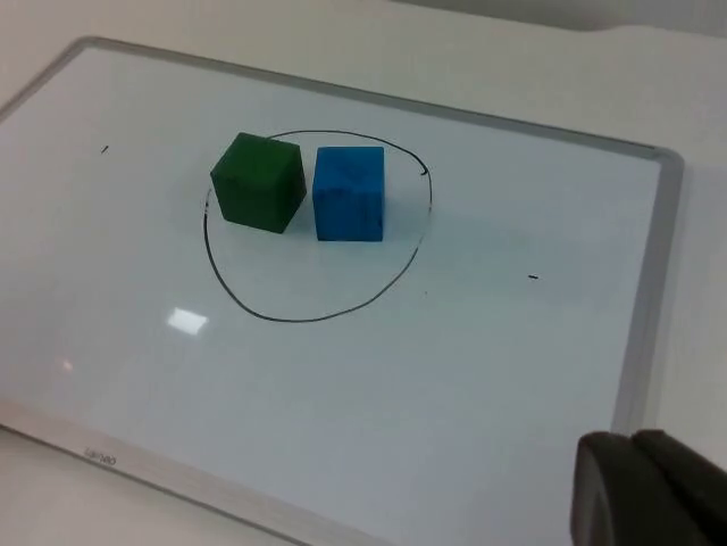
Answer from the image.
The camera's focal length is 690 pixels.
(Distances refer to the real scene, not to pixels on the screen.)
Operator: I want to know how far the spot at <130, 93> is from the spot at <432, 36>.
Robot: around 30.3 centimeters
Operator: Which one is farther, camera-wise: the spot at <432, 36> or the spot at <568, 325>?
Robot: the spot at <432, 36>
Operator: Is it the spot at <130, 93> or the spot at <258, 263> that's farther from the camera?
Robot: the spot at <130, 93>
